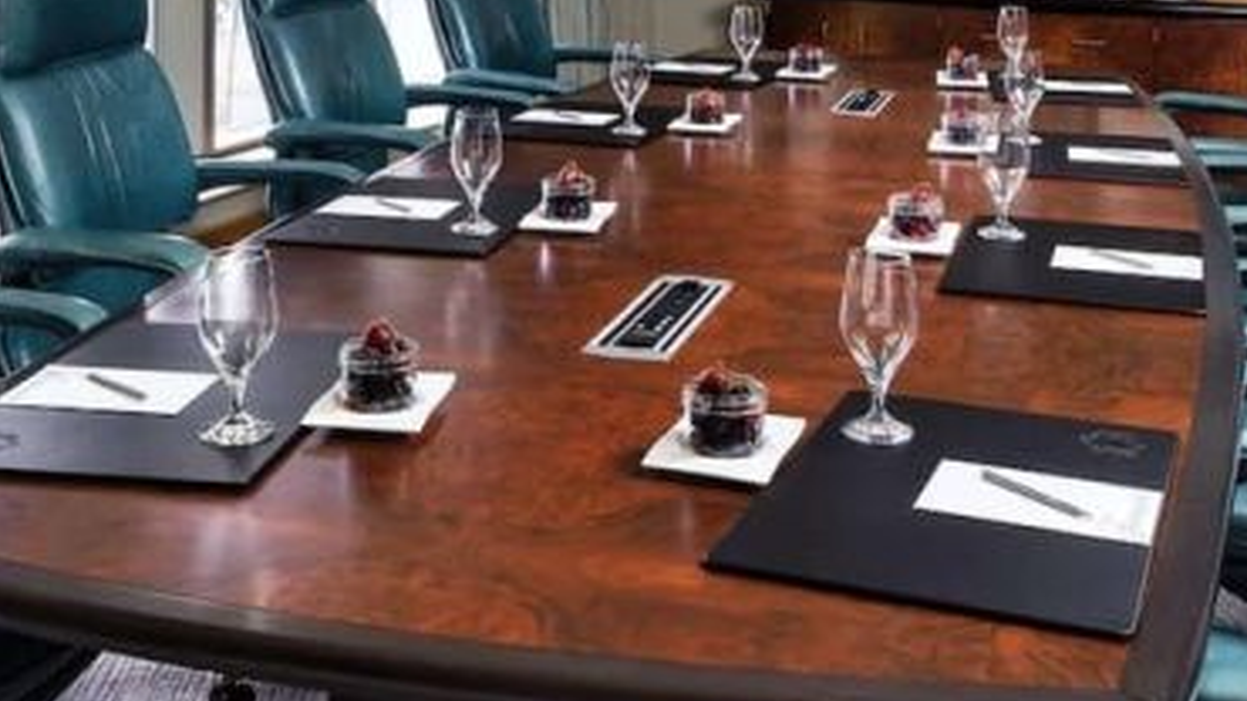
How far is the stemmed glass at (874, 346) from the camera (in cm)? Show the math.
Endpoints: (879, 250), (879, 446)
Actual span: about 16.0 cm
Span in the image = 446 - 250 = 196 px
Focal length: about 1840 px
Distance = focal length * actual span / span in the image = 1840 * 16.0 / 196 = 150.2 cm
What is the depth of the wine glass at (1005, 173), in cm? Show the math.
Endpoints: (1009, 122), (996, 240)
Actual span: about 15.2 cm
Span in the image = sqrt((1009 - 996)^2 + (240 - 122)^2) = 119 px
Distance = focal length * actual span / span in the image = 1840 * 15.2 / 119 = 235.0 cm
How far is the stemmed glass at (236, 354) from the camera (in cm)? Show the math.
Endpoints: (237, 245), (244, 447)
Actual span: about 16.6 cm
Span in the image = sqrt((244 - 237)^2 + (447 - 245)^2) = 202 px
Distance = focal length * actual span / span in the image = 1840 * 16.6 / 202 = 151.2 cm
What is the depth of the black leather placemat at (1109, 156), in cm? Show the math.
Endpoints: (1032, 156), (1184, 164)
Actual span: about 23.4 cm
Span in the image = sqrt((1184 - 1032)^2 + (164 - 156)^2) = 152 px
Distance = focal length * actual span / span in the image = 1840 * 23.4 / 152 = 283.3 cm
